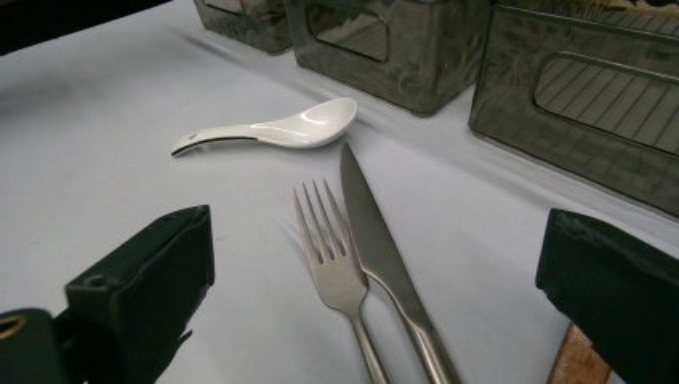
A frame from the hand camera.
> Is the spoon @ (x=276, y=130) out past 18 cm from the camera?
Yes.
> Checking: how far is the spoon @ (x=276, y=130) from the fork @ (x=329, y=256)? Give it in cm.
About 10.1 cm.
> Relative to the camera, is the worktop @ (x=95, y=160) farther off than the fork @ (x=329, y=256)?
Yes.
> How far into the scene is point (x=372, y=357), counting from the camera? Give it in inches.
About 5.3 in.
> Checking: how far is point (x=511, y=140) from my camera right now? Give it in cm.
About 20.3 cm.
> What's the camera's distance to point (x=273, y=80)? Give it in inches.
About 12.0 in.
